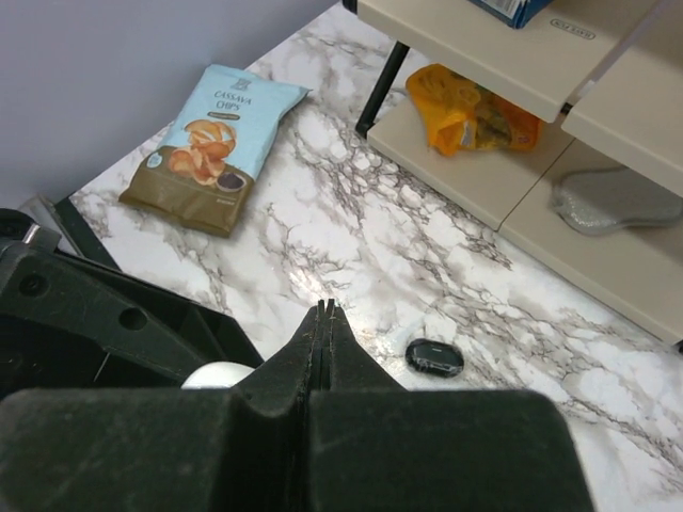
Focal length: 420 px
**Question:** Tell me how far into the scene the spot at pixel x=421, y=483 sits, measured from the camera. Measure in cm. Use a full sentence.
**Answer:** Looking through the camera, the spot at pixel x=421, y=483 is about 2.9 centimeters away.

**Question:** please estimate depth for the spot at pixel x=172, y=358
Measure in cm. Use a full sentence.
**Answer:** The spot at pixel x=172, y=358 has a depth from the camera of 15.6 centimeters.

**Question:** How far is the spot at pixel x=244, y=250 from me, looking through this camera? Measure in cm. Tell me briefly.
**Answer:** The spot at pixel x=244, y=250 sits 58.2 centimeters from the camera.

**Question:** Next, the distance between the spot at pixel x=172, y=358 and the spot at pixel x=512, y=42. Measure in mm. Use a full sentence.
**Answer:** As the crow flies, the spot at pixel x=172, y=358 to the spot at pixel x=512, y=42 is 390 millimeters.

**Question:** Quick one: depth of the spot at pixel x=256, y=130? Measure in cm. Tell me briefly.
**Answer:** The depth of the spot at pixel x=256, y=130 is 61.1 centimeters.

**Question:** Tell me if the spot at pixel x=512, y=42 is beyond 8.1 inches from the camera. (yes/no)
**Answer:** yes

